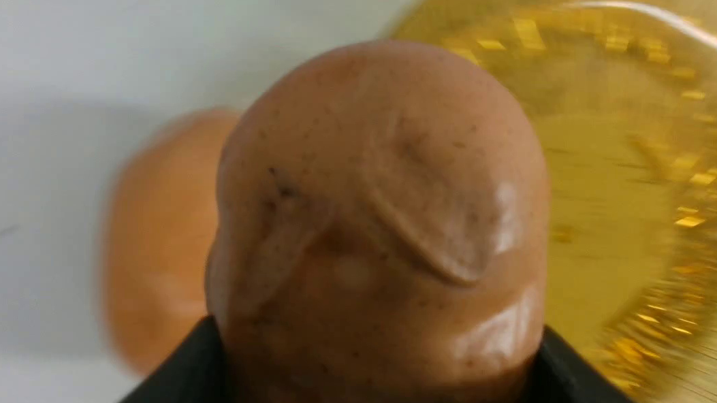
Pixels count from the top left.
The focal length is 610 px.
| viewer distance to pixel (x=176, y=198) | 24 centimeters |
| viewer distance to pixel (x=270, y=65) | 24 centimeters |
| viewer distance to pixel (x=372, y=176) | 9 centimeters |
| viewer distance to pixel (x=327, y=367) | 9 centimeters |
